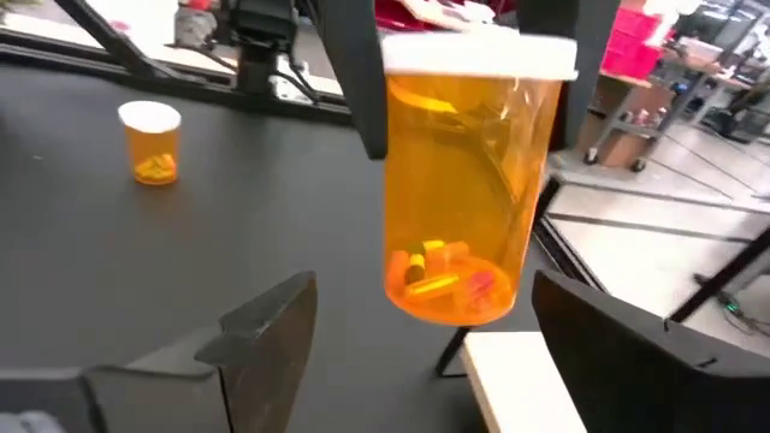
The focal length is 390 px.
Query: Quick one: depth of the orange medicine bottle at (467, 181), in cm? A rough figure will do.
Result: 8 centimeters from the camera.
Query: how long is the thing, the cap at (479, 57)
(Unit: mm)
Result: Around 40 millimeters, longest side.
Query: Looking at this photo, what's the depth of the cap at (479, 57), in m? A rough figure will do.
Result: It's about 0.07 meters away.
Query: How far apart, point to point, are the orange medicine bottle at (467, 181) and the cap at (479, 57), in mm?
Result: Estimated: 25 millimeters.
